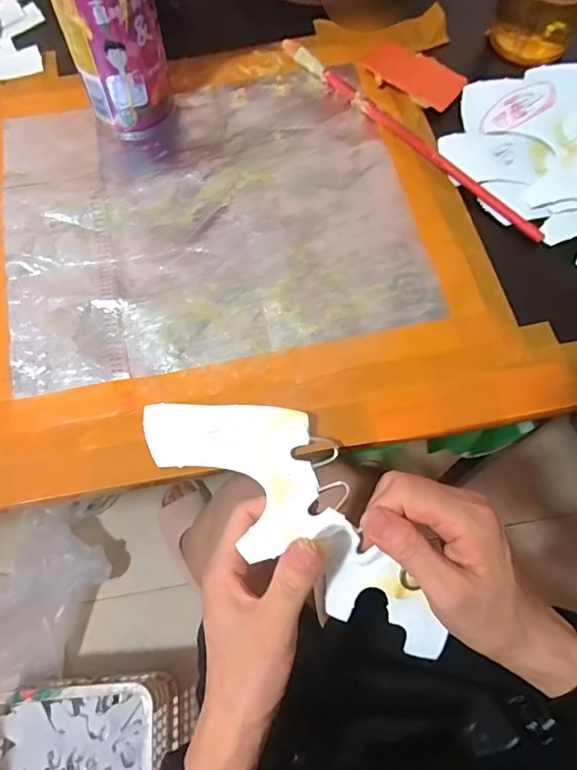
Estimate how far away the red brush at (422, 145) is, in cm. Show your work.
Edge pixels: (284, 42), (542, 241)
Physical size across the line of sight ≈ 24.7 cm
Size in the image = sqrt((542 - 284)^2 + (241 - 42)^2) = 326 px
Focal length ≈ 500 px
Depth = focal length * physical size / size in the image = 500 * 24.7 / 326 = 37.9 cm
